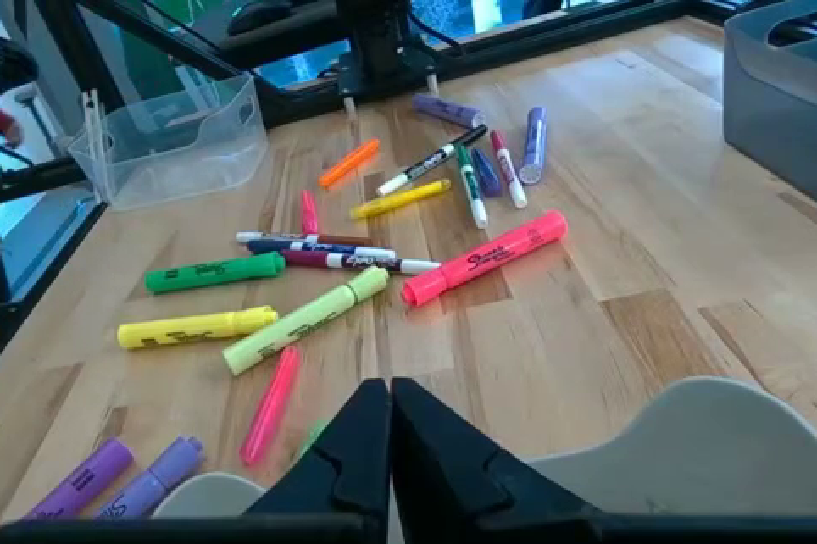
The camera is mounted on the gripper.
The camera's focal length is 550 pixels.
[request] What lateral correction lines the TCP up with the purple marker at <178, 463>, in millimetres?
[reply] Left: 97 mm.
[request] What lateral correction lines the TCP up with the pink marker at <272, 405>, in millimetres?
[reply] Left: 50 mm.
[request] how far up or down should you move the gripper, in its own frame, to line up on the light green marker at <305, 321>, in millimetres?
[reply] Down: 80 mm.
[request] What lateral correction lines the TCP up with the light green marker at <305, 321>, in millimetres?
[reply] Left: 35 mm.
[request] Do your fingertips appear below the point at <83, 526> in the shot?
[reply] No.
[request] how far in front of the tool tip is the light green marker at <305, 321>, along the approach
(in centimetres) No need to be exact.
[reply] ~24 cm.
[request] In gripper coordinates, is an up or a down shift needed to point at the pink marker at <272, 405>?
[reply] Down.
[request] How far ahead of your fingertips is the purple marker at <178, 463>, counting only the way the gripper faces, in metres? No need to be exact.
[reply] ~0.14 m.
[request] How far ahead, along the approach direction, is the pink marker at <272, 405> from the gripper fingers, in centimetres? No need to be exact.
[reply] ~17 cm.
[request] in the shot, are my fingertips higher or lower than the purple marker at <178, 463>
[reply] Higher.
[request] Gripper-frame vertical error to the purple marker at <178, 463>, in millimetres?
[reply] Down: 123 mm.
